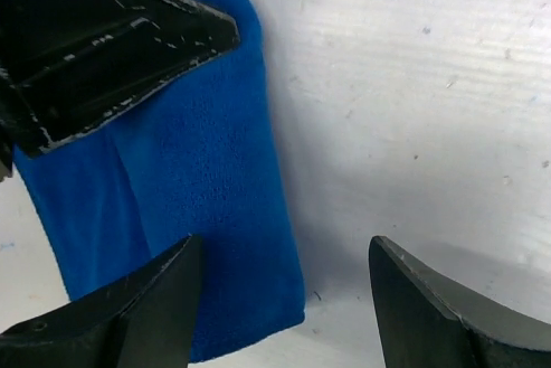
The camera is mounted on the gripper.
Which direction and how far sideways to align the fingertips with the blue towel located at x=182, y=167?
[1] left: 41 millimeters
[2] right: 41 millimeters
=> [1] left: 41 millimeters
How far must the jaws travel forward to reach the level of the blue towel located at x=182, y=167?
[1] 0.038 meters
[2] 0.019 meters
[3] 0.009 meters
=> [1] 0.038 meters
